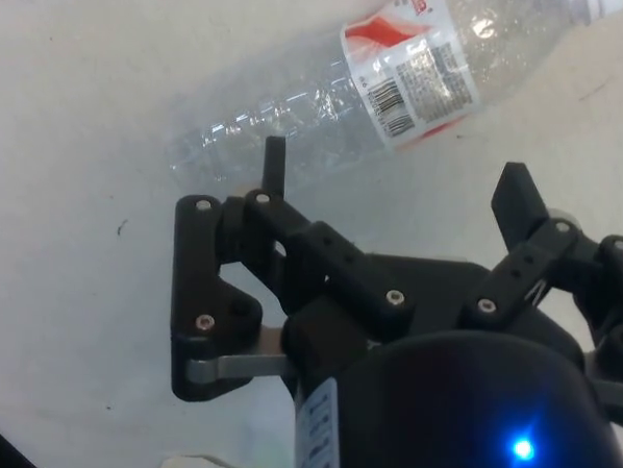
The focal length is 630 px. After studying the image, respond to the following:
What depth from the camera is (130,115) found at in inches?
14.64

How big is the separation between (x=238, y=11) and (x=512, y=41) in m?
0.14

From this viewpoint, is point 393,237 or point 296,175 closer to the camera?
point 296,175

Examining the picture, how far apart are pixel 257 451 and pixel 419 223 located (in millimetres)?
299

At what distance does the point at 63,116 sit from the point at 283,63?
0.440 ft

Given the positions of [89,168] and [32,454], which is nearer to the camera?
[89,168]

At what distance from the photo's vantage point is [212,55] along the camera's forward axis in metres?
0.35

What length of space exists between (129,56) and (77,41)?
2.7cm

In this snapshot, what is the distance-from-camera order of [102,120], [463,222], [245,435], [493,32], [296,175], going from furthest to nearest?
[245,435], [463,222], [102,120], [296,175], [493,32]

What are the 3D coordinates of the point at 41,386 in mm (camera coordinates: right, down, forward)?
(-231, 130, 546)

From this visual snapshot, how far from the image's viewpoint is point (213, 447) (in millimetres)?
597

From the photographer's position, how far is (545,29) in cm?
28.0

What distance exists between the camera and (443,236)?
424 mm

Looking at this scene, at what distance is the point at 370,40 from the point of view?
28.5 centimetres

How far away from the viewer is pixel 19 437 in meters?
0.60

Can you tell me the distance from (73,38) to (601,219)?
0.33 meters

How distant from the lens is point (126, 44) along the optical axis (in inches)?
13.56

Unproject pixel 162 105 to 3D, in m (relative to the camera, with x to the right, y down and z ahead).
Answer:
(-0.086, -0.073, 0.367)

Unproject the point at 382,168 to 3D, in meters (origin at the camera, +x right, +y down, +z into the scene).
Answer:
(0.044, -0.040, 0.391)

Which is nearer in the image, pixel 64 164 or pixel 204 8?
pixel 204 8

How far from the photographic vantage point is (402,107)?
0.954 feet

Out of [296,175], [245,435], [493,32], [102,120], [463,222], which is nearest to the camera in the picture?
[493,32]

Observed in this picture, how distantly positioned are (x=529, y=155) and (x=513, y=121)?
0.03 meters
